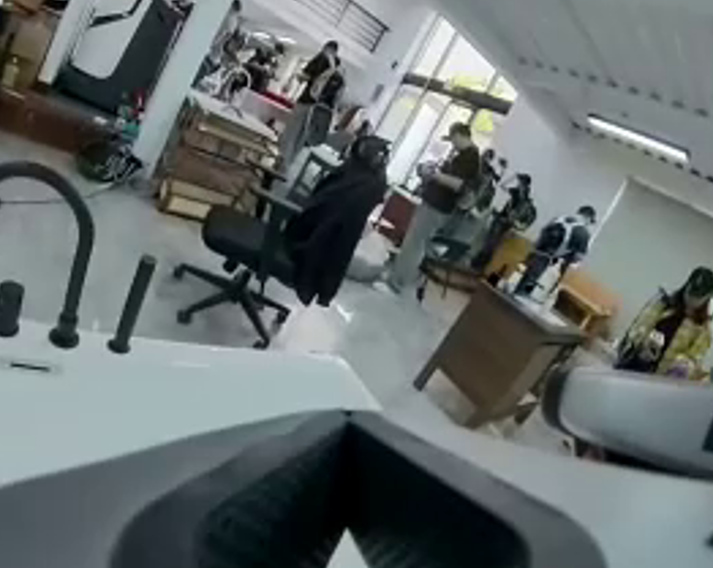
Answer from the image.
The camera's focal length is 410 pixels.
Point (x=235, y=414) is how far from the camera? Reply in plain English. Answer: Roughly 2.4 feet.
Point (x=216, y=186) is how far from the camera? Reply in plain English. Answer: Roughly 8.2 feet.
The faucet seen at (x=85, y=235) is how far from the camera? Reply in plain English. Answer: Roughly 1.7 feet.
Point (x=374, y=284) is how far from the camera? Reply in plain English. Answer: Roughly 10.1 feet.
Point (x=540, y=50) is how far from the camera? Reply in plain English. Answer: Roughly 10.5 feet.
